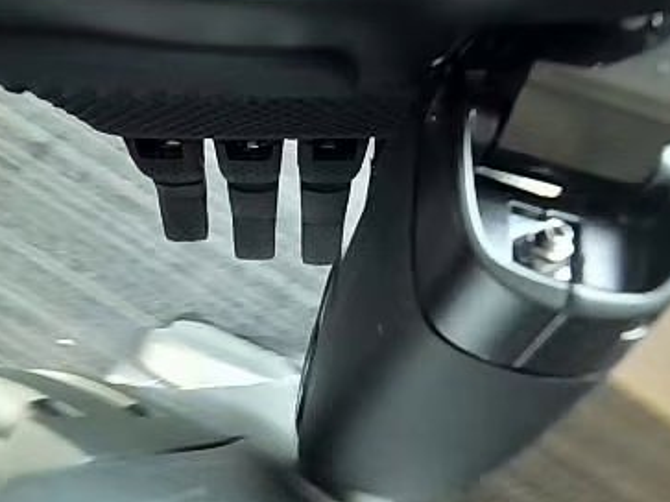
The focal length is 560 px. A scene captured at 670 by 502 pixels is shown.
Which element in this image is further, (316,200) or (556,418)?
(316,200)

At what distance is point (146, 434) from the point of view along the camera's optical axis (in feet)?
0.321

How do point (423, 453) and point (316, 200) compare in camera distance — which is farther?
point (316, 200)

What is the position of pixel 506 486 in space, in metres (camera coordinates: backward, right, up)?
(-0.709, 0.208, -0.286)

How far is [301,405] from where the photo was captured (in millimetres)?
110

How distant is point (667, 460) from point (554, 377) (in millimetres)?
821

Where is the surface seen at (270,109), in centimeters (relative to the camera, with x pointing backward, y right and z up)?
(-7.4, -0.9, 1.9)

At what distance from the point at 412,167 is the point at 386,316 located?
1.8 cm

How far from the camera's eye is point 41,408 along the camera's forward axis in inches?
3.94

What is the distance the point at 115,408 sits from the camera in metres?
0.106

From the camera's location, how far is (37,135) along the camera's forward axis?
60.9cm

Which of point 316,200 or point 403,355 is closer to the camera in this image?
point 403,355

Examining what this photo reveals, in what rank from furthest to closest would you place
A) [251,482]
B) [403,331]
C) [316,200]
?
[316,200]
[251,482]
[403,331]

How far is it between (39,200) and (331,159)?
594 mm

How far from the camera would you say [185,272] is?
25.17 inches

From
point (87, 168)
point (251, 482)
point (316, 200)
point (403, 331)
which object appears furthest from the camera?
point (87, 168)

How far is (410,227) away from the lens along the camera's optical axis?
6.1 cm

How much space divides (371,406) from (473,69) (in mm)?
47

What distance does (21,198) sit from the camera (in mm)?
609

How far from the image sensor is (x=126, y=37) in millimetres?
49

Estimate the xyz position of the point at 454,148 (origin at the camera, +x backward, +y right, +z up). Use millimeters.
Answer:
(-56, 12, 10)

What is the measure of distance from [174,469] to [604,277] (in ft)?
0.226
